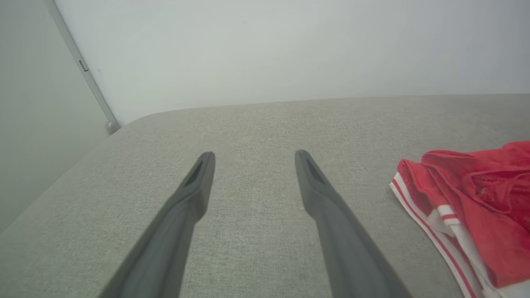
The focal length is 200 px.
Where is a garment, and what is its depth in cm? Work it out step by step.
Location: (462, 191)
Opposite edges: (460, 152), (460, 284)
Span in pixels = 284 - 152 = 132 px
Actual span ≈ 11.0 cm
Depth = focal length × actual span / span in pixels = 200 × 11.0 / 132 = 16.7 cm
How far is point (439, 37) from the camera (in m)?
0.53
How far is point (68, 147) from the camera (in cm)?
59.9
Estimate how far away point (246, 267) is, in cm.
17.7
